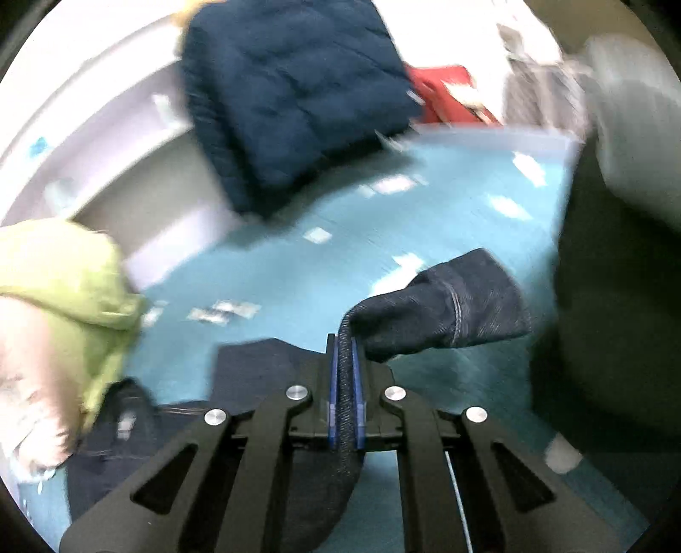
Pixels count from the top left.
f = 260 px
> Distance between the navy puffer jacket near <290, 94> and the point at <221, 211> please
~18.1 inches.
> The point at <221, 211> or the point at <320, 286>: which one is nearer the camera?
The point at <320, 286>.
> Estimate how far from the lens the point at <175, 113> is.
~20.9 inches.
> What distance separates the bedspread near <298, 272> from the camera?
~17.7 inches.
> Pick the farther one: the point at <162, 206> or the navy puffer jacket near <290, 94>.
The point at <162, 206>.
